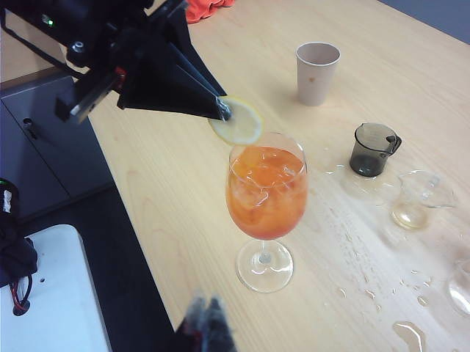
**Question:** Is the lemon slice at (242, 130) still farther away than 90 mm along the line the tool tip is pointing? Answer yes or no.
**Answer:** Yes

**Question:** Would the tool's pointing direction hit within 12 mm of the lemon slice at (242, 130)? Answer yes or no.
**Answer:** No

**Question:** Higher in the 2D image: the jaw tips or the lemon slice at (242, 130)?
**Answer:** The lemon slice at (242, 130)

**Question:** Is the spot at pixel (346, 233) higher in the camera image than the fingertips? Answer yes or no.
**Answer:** Yes

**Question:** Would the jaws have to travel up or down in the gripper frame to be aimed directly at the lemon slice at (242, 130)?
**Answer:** Down

